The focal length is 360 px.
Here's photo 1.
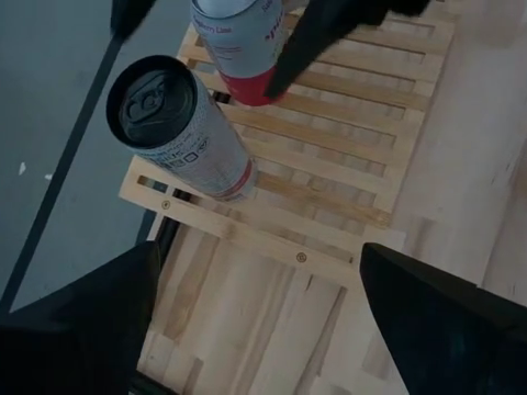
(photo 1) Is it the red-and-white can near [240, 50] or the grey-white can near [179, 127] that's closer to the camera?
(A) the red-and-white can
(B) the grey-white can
(B)
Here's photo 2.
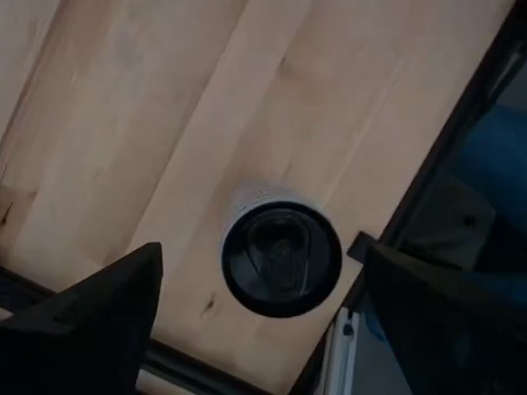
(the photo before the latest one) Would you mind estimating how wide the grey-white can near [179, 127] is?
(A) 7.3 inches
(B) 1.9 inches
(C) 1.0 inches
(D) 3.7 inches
(B)
